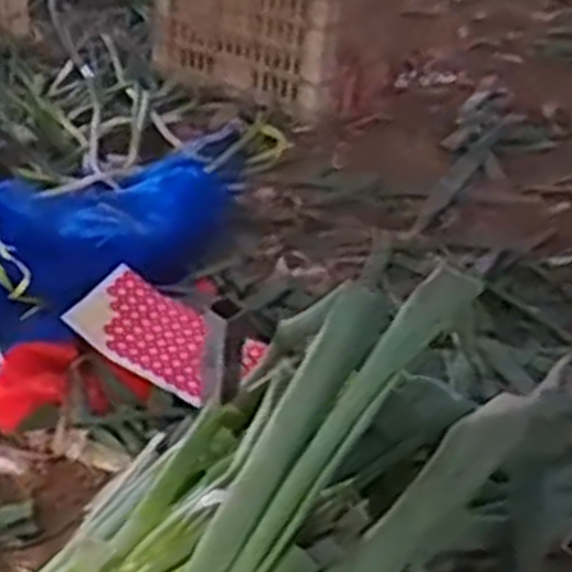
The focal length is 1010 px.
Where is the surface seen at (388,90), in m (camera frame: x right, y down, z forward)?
(0.244, -0.476, 2.565)

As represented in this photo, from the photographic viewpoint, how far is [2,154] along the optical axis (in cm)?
197.3

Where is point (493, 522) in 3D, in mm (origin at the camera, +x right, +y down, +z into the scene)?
(148, 170, 745)

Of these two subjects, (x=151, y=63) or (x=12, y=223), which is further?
(x=151, y=63)

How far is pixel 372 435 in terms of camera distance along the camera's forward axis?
27.74 inches

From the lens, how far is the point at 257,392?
0.814 m

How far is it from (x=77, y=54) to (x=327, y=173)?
729 millimetres

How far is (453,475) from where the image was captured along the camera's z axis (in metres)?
0.694

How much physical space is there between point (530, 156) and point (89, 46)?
3.599 feet

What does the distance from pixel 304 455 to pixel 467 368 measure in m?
0.909

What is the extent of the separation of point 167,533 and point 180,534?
1.3 centimetres

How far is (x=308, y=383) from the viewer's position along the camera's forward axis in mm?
659

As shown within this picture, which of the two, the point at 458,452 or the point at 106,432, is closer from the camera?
the point at 458,452

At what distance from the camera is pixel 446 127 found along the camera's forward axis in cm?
250.6

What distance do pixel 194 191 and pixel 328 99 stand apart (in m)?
0.625

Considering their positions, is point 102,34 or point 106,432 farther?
point 102,34

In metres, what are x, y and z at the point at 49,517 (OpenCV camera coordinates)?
(-0.314, 0.309, 1.311)

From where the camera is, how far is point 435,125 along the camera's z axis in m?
2.514

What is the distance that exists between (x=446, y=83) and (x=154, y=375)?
1.402 m

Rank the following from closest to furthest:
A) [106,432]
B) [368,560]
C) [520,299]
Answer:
1. [368,560]
2. [106,432]
3. [520,299]

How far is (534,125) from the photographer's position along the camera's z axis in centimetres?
252.3

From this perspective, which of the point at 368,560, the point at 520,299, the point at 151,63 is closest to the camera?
the point at 368,560

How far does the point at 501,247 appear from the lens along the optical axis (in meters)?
2.016
